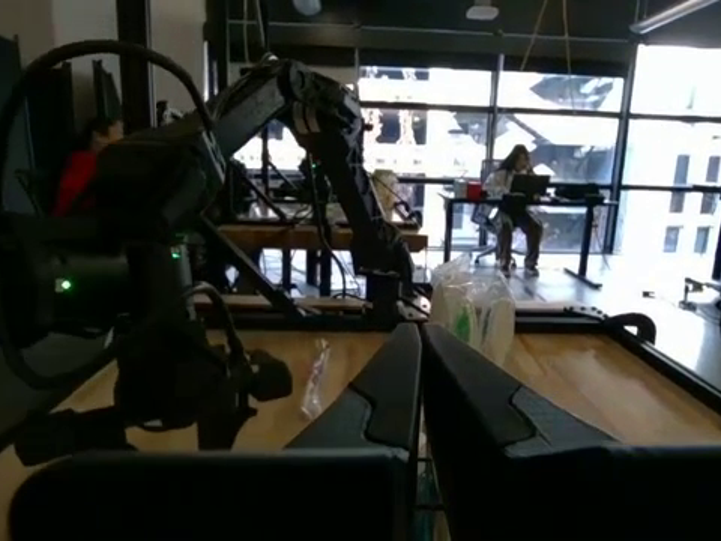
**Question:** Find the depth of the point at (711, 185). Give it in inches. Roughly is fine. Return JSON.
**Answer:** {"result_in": 169}

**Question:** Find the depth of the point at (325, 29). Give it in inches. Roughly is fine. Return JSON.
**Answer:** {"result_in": 162}

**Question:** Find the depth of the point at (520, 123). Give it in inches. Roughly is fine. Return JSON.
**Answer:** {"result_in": 170}

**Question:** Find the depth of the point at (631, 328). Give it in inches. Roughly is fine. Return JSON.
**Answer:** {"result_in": 29}

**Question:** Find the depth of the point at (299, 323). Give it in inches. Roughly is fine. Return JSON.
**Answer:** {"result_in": 30}

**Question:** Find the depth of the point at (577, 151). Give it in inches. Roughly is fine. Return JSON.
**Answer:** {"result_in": 171}

